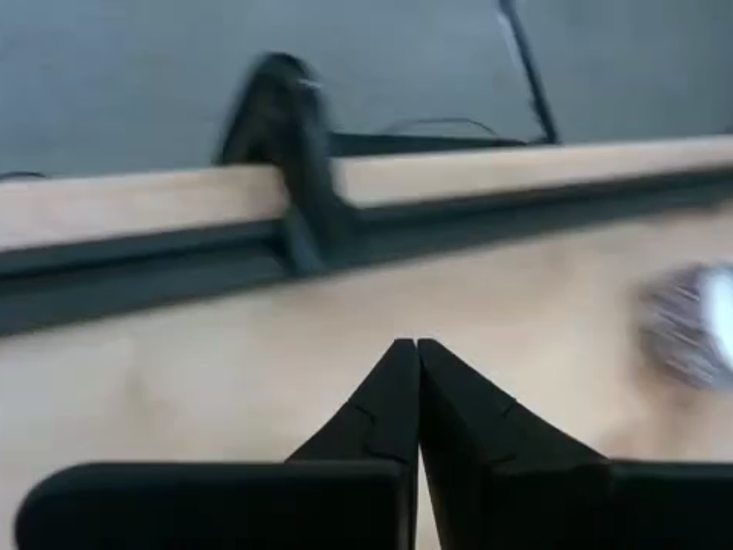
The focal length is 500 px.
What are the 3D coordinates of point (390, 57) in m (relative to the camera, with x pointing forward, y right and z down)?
(1.374, 0.066, -0.604)

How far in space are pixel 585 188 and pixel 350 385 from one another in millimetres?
153

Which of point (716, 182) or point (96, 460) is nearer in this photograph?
point (96, 460)

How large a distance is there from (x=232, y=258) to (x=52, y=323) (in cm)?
5.3

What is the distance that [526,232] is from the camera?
0.723ft

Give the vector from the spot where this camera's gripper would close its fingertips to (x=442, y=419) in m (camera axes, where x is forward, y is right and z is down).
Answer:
(-0.031, 0.001, 0.003)

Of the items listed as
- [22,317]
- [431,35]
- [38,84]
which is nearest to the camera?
[22,317]

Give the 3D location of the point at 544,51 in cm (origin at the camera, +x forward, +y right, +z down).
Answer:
(166.7, 60.4, -75.9)

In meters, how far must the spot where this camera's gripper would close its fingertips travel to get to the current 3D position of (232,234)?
0.079

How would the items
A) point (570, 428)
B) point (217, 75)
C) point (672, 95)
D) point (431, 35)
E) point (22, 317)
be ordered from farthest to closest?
point (672, 95) > point (431, 35) > point (217, 75) > point (570, 428) > point (22, 317)

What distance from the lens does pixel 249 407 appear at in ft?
0.525

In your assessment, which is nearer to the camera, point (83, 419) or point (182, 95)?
point (83, 419)

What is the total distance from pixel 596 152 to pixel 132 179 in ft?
0.760

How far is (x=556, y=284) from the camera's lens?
23.3 centimetres

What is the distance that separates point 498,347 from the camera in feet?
0.685

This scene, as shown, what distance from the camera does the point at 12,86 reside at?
0.969 m

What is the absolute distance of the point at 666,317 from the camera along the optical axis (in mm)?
236

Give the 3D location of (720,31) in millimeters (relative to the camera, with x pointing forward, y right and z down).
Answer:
(2242, 1628, -1122)

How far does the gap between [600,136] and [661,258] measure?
5.252ft

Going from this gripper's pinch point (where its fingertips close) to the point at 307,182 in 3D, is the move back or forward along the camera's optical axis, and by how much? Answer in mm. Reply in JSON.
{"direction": "forward", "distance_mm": 47}

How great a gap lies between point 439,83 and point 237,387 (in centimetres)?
141.5

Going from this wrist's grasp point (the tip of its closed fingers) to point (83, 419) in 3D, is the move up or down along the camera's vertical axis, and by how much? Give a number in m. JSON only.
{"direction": "down", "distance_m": 0.021}

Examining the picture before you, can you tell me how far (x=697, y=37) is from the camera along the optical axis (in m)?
2.132

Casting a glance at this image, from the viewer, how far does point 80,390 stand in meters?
0.142

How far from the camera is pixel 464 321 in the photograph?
20.5cm

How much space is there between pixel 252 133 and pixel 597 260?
17.9 cm

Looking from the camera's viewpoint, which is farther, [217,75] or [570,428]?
[217,75]
